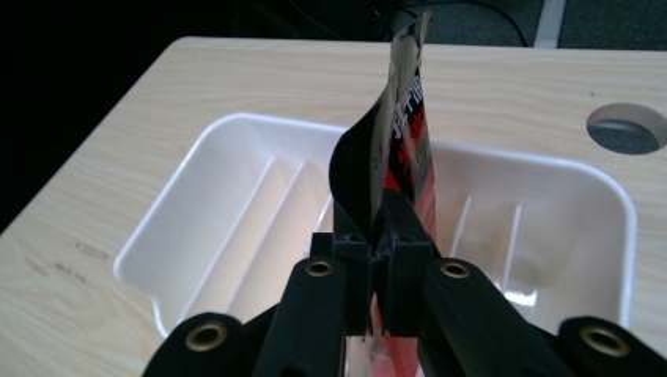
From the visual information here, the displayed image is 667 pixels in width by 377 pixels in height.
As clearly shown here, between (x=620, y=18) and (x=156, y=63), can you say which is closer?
(x=156, y=63)

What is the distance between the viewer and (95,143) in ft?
1.377

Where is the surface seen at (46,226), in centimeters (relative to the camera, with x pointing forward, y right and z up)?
(36.4, -30.8, -4.2)

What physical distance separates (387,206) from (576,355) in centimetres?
5.1

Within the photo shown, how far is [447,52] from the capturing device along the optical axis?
33.3cm

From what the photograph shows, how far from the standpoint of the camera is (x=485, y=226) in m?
0.206

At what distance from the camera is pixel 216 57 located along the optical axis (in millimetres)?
445

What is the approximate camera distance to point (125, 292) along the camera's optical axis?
291 millimetres

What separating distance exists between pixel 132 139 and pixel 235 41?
0.181 meters

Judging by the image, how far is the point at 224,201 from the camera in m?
0.240

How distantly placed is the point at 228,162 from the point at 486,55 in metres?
0.253

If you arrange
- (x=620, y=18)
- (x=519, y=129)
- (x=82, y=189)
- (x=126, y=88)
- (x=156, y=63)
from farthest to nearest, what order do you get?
(x=620, y=18) > (x=126, y=88) > (x=156, y=63) > (x=82, y=189) > (x=519, y=129)

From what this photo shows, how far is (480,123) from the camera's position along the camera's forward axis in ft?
0.922

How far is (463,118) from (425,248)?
9.60 inches

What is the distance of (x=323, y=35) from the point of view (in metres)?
1.265

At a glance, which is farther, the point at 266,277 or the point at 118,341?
the point at 118,341

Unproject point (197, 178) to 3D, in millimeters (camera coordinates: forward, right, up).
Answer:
(223, -89, 6)

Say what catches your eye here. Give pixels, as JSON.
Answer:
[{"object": "red-black packet", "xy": [401, 148]}]
